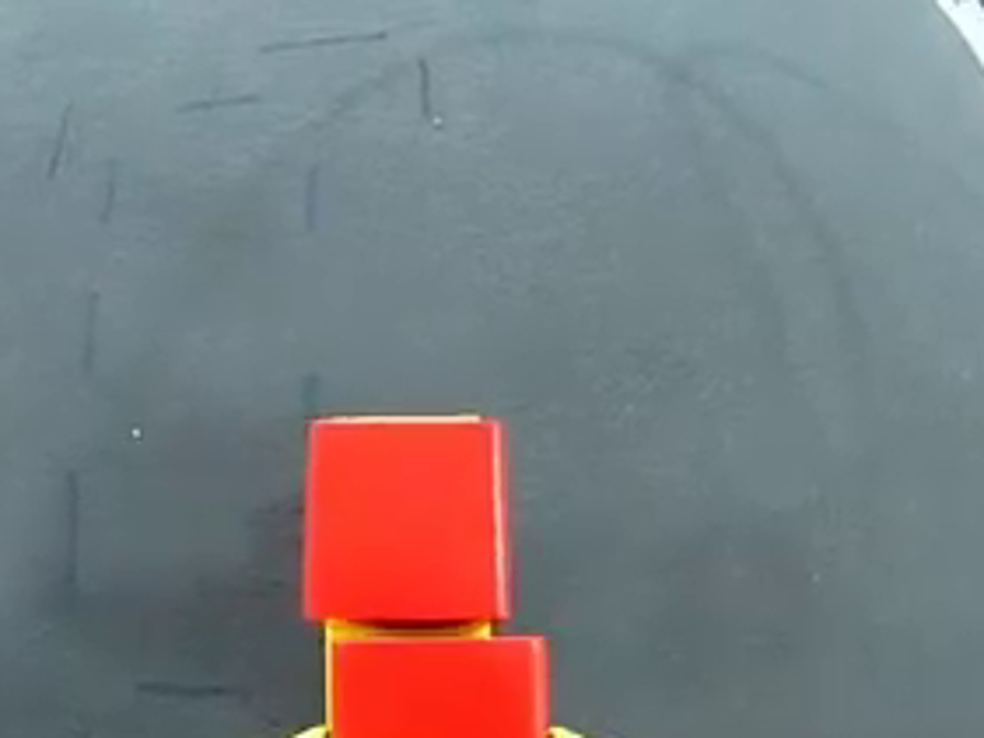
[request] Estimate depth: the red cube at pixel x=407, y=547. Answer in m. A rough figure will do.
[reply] 0.11 m.
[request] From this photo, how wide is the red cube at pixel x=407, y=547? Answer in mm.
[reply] 29 mm
